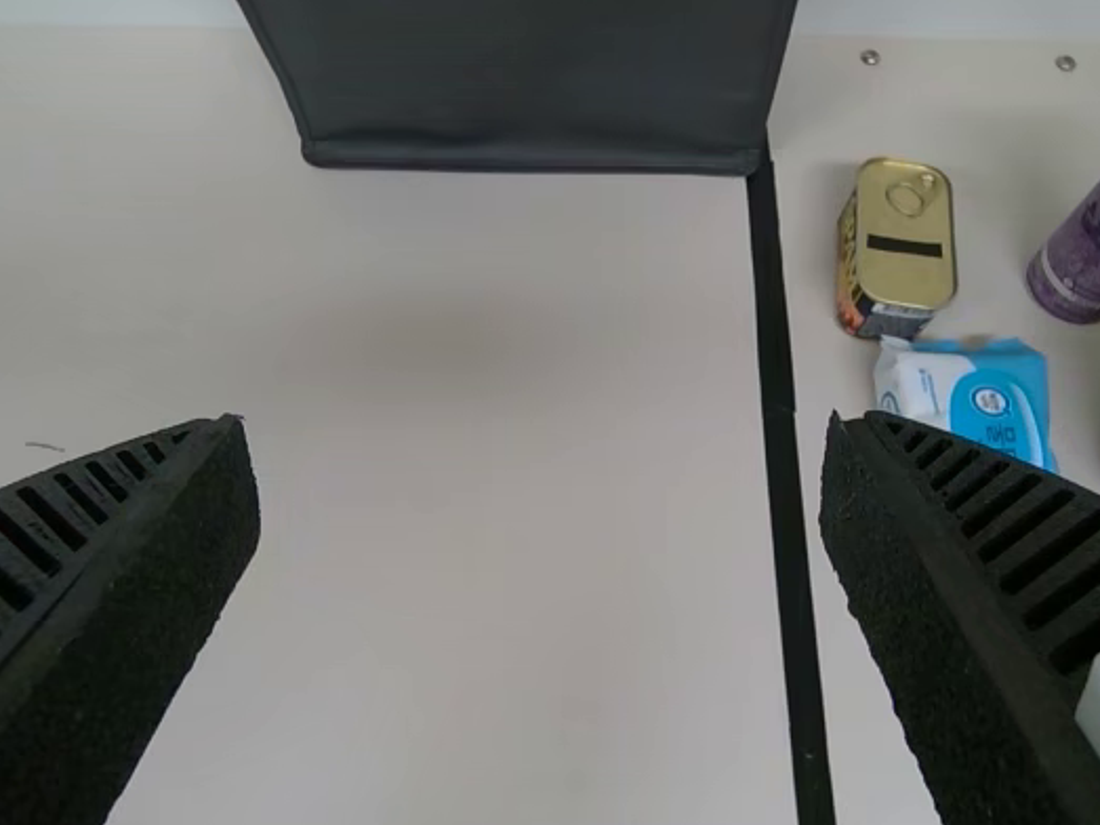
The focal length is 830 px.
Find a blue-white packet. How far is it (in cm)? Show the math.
Position in the image: (983, 394)
Edges: (883, 350), (1048, 411)
Size in the image = √((1048 - 883)² + (411 - 350)²) = 176 px
Actual size ≈ 8.9 cm
Distance from the camera = focal length × actual size / size in the image = 830 × 8.9 / 176 = 42.0 cm
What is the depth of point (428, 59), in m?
0.472
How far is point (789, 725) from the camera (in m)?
0.405
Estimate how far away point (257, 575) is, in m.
0.429
